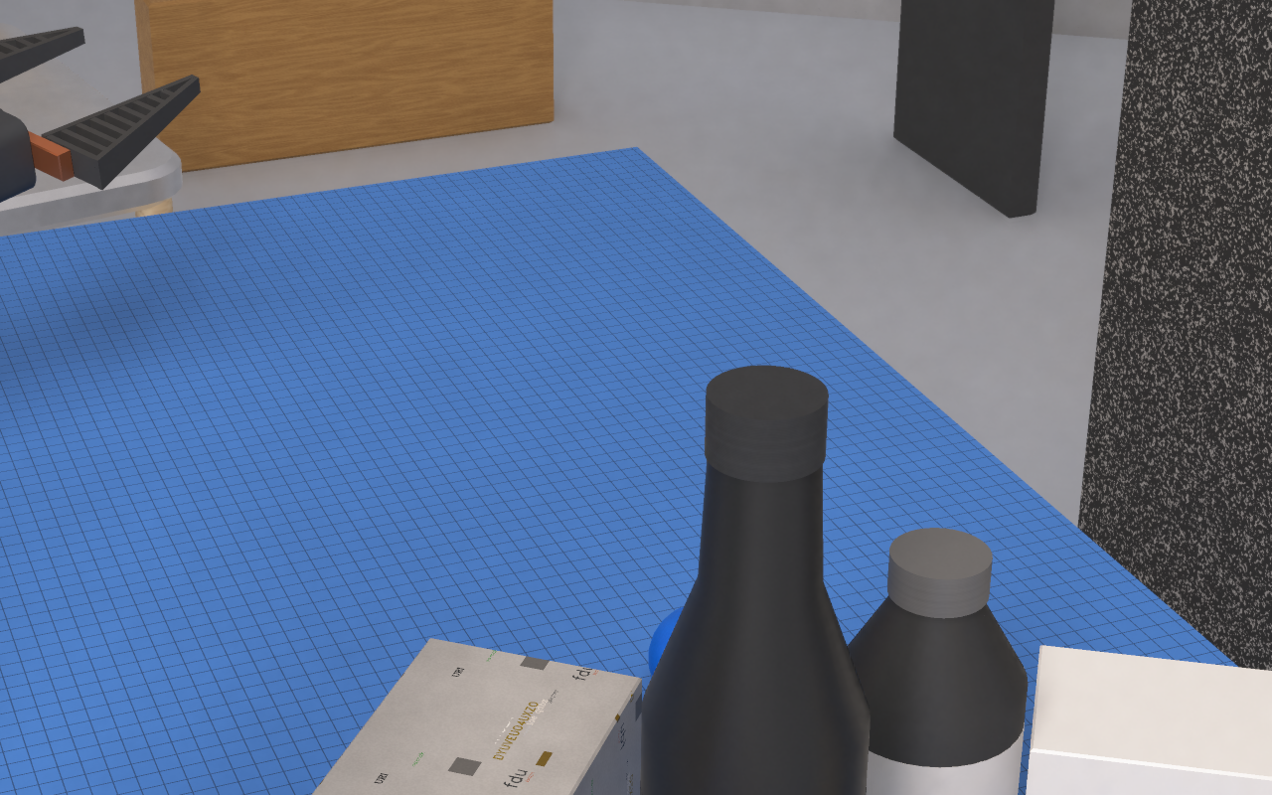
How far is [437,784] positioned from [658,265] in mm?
552

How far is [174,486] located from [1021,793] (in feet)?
1.28

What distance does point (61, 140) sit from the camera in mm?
894

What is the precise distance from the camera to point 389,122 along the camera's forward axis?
122.45 inches

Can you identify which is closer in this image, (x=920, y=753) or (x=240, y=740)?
(x=920, y=753)

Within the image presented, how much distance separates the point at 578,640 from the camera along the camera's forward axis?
3.015ft

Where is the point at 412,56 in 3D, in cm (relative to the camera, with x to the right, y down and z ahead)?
(-28.4, -43.5, 308.4)

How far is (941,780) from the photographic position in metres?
0.71

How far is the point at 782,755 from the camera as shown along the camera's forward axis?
23.89 inches

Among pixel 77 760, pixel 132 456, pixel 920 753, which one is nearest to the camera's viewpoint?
pixel 920 753

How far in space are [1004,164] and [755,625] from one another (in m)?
2.36

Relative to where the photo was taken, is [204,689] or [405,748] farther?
[204,689]

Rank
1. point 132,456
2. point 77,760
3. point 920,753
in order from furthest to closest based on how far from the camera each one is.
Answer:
1. point 132,456
2. point 77,760
3. point 920,753

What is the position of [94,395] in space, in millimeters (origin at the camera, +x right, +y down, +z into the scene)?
(-246, -1, 1100)

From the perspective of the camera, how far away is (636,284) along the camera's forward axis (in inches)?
47.83

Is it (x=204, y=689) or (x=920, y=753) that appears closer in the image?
(x=920, y=753)

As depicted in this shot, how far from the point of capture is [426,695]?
2.502 ft

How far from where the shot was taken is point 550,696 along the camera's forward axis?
0.76 metres

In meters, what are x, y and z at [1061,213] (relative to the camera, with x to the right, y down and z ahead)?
(0.517, -0.224, 2.938)

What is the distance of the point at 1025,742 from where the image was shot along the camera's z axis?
861 millimetres

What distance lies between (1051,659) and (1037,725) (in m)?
0.04

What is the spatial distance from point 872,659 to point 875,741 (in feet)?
0.08

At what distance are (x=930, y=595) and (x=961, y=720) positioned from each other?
38mm
